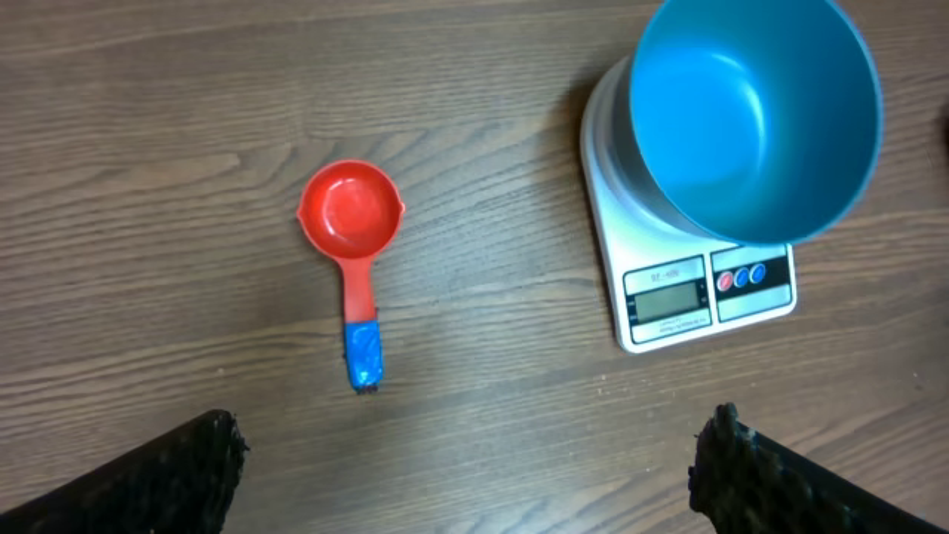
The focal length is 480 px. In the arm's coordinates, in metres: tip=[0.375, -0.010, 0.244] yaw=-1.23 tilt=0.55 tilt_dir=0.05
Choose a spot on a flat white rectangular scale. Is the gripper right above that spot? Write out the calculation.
Flat white rectangular scale: at (697, 282)
Going straight down, the gripper lands at: (413, 338)
Gap right in the picture ≈ 0.211 m
Gap up in the picture ≈ 0.043 m
Picture right, in the arm's axes = (cos(yaw), sin(yaw)) = (cos(-1.23), sin(-1.23)) = (0.334, -0.942)
Picture up, in the arm's axes = (-sin(yaw), cos(yaw)) = (0.942, 0.334)
Move = gap right × picture right + gap up × picture up = 0.211 × (0.334, -0.942) + 0.043 × (0.942, 0.334) = (0.111, -0.184) m
New position = tip + move = (0.375, -0.010) + (0.111, -0.184) = (0.486, -0.194) m
Length of the move = √(0.111² + (-0.184)²) = 0.215 m
Lined up (within 0.02 m)? 0.215 ≥ 0.02, so no
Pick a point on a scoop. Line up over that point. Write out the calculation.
Scoop: at (352, 223)
Going straight down, the gripper lands at: (413, 338)
Gap right in the picture ≈ -0.043 m
Gap up in the picture ≈ 0.079 m
Picture right, in the arm's axes = (cos(yaw), sin(yaw)) = (cos(-1.23), sin(-1.23)) = (0.334, -0.942)
Picture up, in the arm's axes = (-sin(yaw), cos(yaw)) = (0.942, 0.334)
Move = gap right × picture right + gap up × picture up = -0.043 × (0.334, -0.942) + 0.079 × (0.942, 0.334) = (0.060, 0.067) m
New position = tip + move = (0.375, -0.010) + (0.060, 0.067) = (0.435, 0.057) m
Length of the move = √(0.060² + 0.067²) = 0.090 m
Lined up to begin with (within 0.02 m)? 0.090 ≥ 0.02, so no
